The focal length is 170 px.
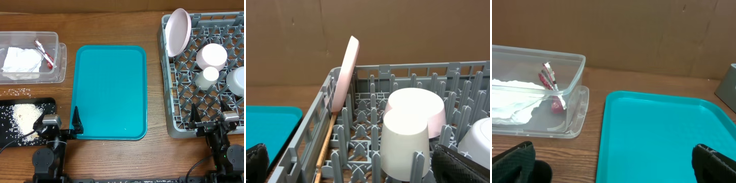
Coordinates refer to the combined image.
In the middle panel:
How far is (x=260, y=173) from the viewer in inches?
3.23

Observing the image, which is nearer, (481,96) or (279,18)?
(481,96)

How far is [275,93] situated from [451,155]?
63.2cm

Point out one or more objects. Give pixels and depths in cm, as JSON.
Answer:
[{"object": "wooden chopstick", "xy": [325, 146], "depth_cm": 30.6}]

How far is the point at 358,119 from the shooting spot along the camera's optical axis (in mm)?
402

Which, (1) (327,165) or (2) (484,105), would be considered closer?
(1) (327,165)

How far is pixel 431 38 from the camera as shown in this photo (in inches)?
22.46

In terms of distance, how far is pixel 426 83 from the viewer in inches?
20.27

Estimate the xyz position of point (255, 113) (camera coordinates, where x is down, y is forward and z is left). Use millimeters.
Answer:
(64, 468, 329)

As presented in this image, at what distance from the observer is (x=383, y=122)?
0.24 meters

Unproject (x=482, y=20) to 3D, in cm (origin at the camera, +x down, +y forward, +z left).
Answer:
(-21.3, 54.7, -34.0)

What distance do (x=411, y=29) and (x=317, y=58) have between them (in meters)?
0.33

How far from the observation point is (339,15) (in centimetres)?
53.9

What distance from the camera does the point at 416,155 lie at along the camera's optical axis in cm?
22.0

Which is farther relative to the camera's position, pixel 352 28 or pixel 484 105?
pixel 352 28

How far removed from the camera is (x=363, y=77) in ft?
1.70

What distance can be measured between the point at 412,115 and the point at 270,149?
0.30 m

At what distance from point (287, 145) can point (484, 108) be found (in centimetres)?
46.5
